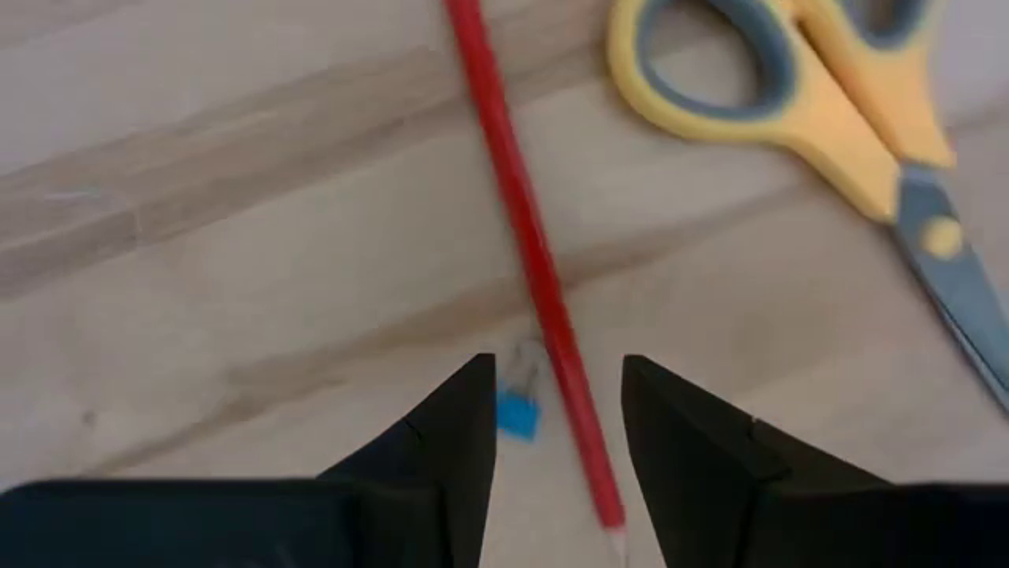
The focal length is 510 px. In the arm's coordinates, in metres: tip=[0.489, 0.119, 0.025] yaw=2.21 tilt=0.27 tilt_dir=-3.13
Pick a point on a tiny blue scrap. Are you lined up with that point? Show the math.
Tiny blue scrap: pixel (516, 407)
Where the gripper would land: (534, 345)
Gap right in the image ≈ -0.005 m
Gap up in the image ≈ -0.016 m
Image right, in the arm's axes = (cos(yaw), sin(yaw)) = (cos(2.21), sin(2.21)) = (-0.597, 0.803)
Image up, in the arm's axes = (-sin(yaw), cos(yaw)) = (-0.803, -0.597)
Move = gap right · image right + gap up · image up = -0.005 · (-0.597, 0.803) + (-0.016) · (-0.803, -0.597) = (0.016, 0.006) m
Target = tip + move = (0.489, 0.119) + (0.016, 0.006) = (0.505, 0.125) m
Distance to move = √(0.016² + 0.006²) = 0.017 m
Lined up (within 0.02 m)? 0.017 < 0.02, so yes
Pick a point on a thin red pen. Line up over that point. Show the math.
Thin red pen: pixel (610, 511)
Where the gripper would land: (534, 345)
Gap right in the image ≈ 0.021 m
Gap up in the image ≈ -0.048 m
Image right, in the arm's axes = (cos(yaw), sin(yaw)) = (cos(2.21), sin(2.21)) = (-0.597, 0.803)
Image up, in the arm's axes = (-sin(yaw), cos(yaw)) = (-0.803, -0.597)
Move = gap right · image right + gap up · image up = 0.021 · (-0.597, 0.803) + (-0.048) · (-0.803, -0.597) = (0.026, 0.046) m
Target = tip + move = (0.489, 0.119) + (0.026, 0.046) = (0.515, 0.165) m
Distance to move = √(0.026² + 0.046²) = 0.053 m
Lined up already (within 0.02 m)? 0.053 ≥ 0.02, so no
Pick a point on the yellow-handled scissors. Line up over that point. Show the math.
Yellow-handled scissors: pixel (842, 108)
Where the gripper would land: (534, 345)
Gap right in the image ≈ 0.073 m
Gap up in the image ≈ 0.059 m
Image right, in the arm's axes = (cos(yaw), sin(yaw)) = (cos(2.21), sin(2.21)) = (-0.597, 0.803)
Image up, in the arm's axes = (-sin(yaw), cos(yaw)) = (-0.803, -0.597)
Move = gap right · image right + gap up · image up = 0.073 · (-0.597, 0.803) + 0.059 · (-0.803, -0.597) = (-0.091, 0.023) m
Target = tip + move = (0.489, 0.119) + (-0.091, 0.023) = (0.398, 0.142) m
Distance to move = √((-0.091)² + 0.023²) = 0.094 m
Lined up already (within 0.02 m)? 0.094 ≥ 0.02, so no
